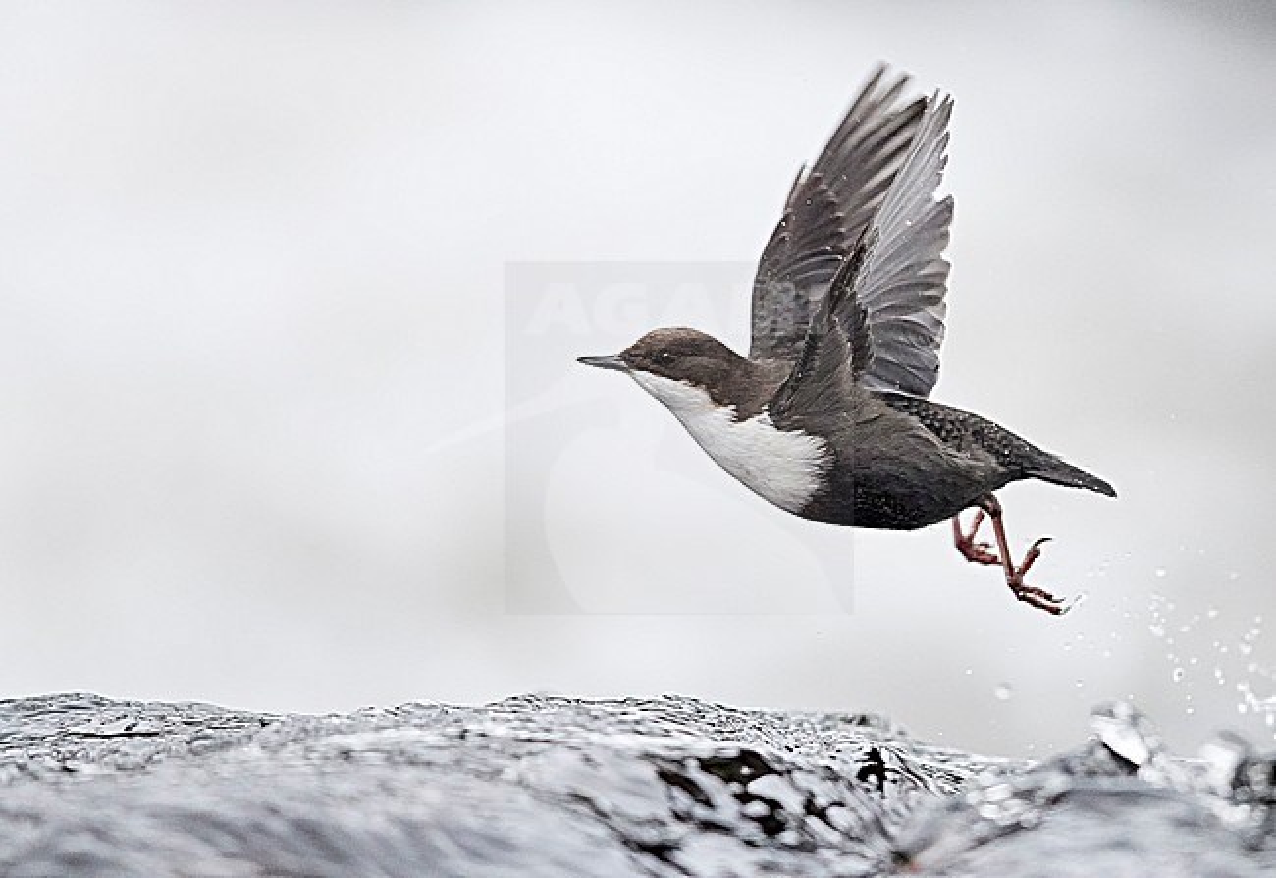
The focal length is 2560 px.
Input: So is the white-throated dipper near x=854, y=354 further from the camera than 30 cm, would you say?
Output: Yes
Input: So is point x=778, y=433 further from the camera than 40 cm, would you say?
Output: Yes
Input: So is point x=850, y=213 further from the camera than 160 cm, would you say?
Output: No
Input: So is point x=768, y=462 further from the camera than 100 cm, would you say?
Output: No
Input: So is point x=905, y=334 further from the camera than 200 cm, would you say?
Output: No
